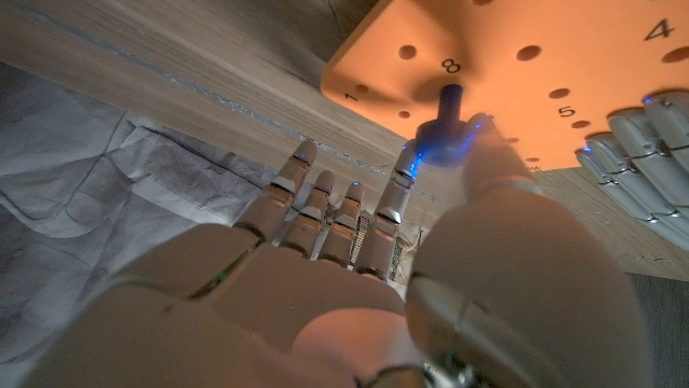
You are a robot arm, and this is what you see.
Seen from the camera, the surface at [131, 148] lies at a depth of 17.3 inches.
The scene depth at the surface at [269, 160] is 19.0 inches.
The camera sees the surface at [94, 50] at a depth of 9.8 inches.
The surface at [69, 170] appears at a camera distance of 15.9 inches.
